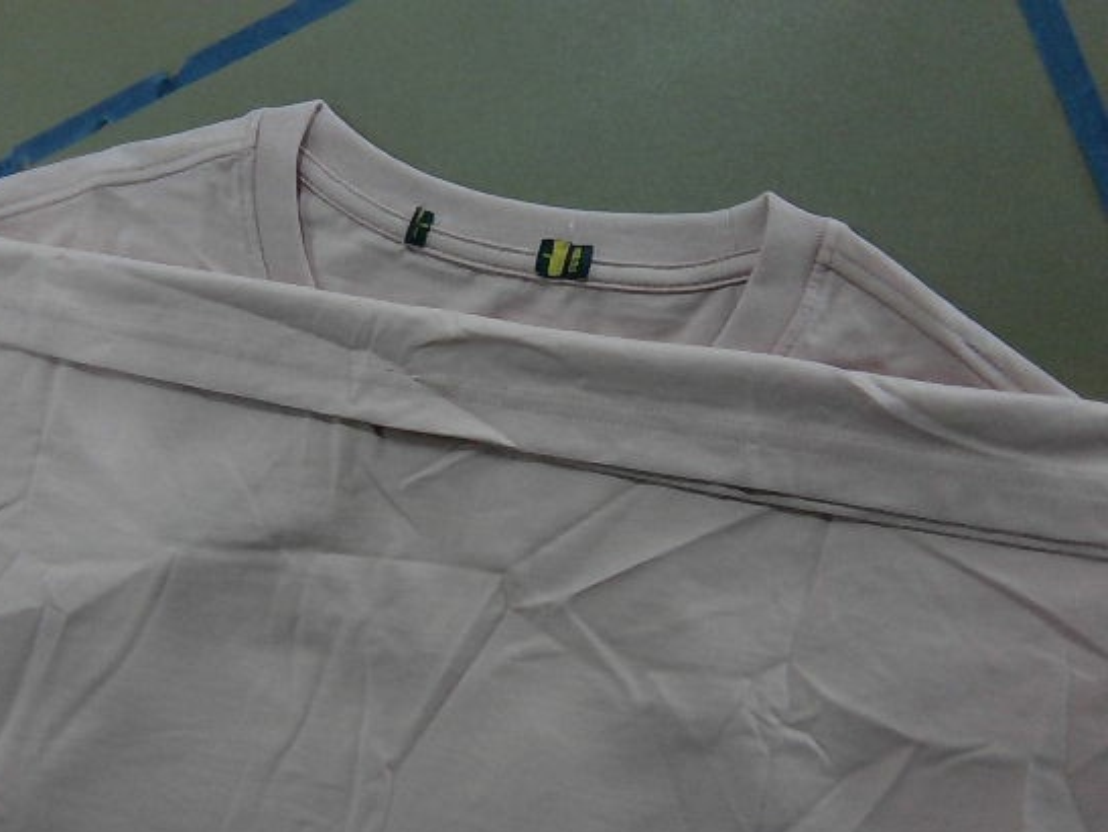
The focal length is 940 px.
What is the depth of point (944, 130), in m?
0.27
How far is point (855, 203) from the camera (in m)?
0.28
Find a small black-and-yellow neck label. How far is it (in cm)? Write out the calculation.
Location: (561, 258)
Opposite edges: (539, 255), (589, 264)
Size in the image = √((589 - 539)² + (264 - 255)²) = 51 px
True size ≈ 1.6 cm
Distance = focal length · true size / size in the image = 940 · 1.6 / 51 = 29.5 cm
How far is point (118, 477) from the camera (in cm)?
34.0
